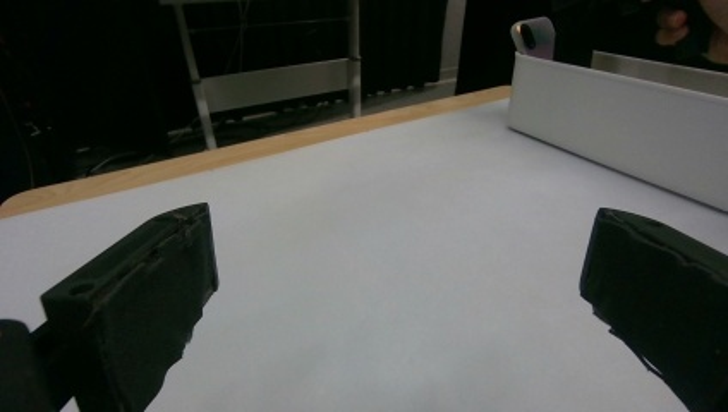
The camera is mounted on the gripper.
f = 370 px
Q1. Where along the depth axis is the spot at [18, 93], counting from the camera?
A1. 1.472 metres.

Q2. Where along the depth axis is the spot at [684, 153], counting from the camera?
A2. 0.336 metres.

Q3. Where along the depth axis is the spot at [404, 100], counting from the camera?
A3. 2.476 metres.

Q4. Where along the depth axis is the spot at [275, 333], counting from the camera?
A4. 0.227 metres.

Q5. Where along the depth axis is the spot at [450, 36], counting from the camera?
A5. 2.632 metres.

